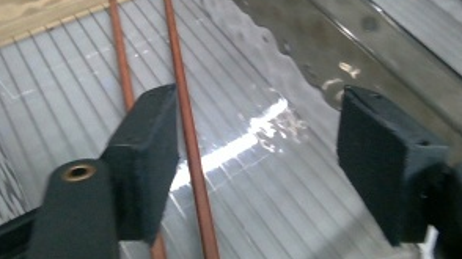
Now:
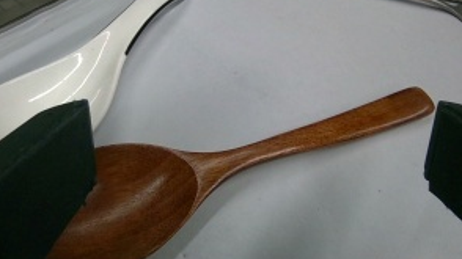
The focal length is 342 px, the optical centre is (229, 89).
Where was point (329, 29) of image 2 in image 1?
out of view
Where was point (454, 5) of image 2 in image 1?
out of view
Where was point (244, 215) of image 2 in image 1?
out of view
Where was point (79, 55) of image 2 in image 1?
out of view
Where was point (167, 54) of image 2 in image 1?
out of view
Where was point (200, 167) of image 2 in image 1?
out of view
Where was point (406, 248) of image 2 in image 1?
out of view
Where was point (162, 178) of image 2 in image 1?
out of view
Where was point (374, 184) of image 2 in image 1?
out of view
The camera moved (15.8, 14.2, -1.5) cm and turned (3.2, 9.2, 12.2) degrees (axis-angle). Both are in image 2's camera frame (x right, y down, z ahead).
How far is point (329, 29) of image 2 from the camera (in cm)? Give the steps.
Match in image 1: out of view, so can't triangulate
Depth by eye ≈ 19.8 cm
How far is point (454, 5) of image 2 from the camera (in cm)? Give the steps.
Match in image 1: out of view, so can't triangulate
Depth by eye ≈ 22.4 cm
